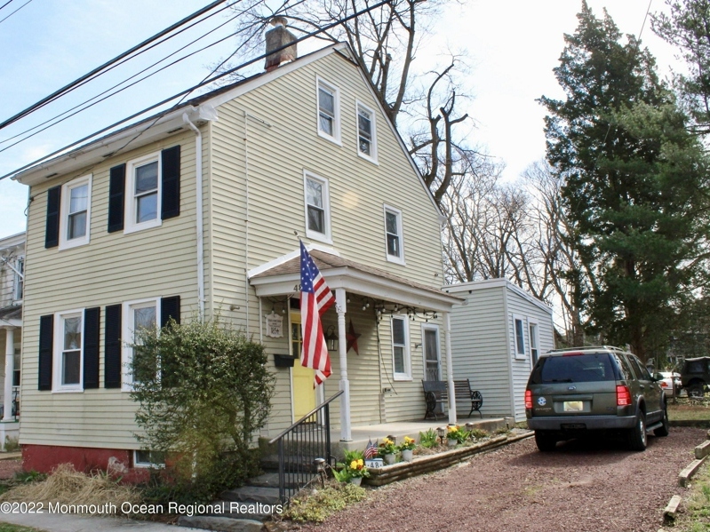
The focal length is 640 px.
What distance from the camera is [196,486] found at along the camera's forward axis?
8.58m

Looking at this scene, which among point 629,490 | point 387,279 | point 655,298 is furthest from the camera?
point 655,298

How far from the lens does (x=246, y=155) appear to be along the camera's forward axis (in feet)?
38.7

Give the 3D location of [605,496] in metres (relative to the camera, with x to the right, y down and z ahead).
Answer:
(2.90, 2.68, 7.47)

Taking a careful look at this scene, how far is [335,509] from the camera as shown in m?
7.86

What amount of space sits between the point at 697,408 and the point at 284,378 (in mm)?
17186

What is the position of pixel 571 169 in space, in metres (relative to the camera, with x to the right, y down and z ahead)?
(9.72, -4.34, 28.89)

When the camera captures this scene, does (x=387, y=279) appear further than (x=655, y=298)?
No

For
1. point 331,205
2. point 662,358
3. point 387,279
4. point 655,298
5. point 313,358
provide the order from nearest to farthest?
point 313,358
point 387,279
point 331,205
point 655,298
point 662,358

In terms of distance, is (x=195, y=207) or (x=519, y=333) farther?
(x=519, y=333)

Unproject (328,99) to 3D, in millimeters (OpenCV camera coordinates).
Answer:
(-613, -3840, 14820)

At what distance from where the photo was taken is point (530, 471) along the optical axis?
9484 mm

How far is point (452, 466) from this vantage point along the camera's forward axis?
10555mm

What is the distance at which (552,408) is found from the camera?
417 inches

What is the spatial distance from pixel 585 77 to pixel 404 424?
2059 centimetres

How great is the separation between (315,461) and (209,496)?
1.46 metres

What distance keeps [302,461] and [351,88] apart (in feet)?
32.4

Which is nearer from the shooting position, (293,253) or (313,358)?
(313,358)

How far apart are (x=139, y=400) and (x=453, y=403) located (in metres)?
6.34

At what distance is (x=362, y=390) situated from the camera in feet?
44.4

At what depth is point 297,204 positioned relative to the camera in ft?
42.1

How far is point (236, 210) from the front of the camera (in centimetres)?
1126

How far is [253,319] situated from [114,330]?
2.65 m
